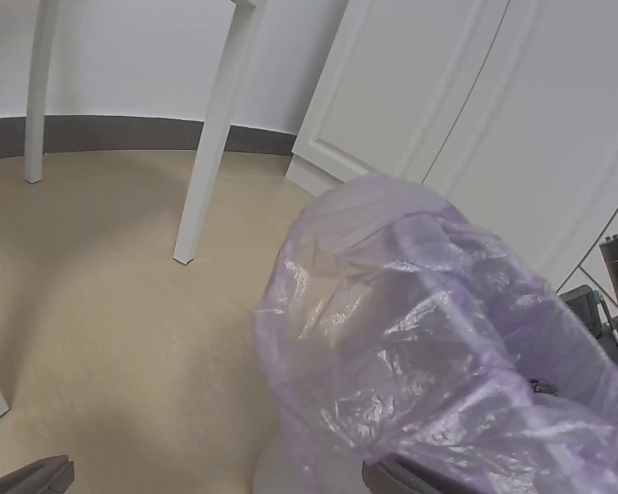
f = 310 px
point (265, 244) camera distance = 60.3 cm
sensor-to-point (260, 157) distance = 115.5 cm
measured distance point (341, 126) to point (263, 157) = 37.9 cm
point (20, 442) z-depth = 14.5 cm
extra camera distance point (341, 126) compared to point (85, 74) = 32.8 cm
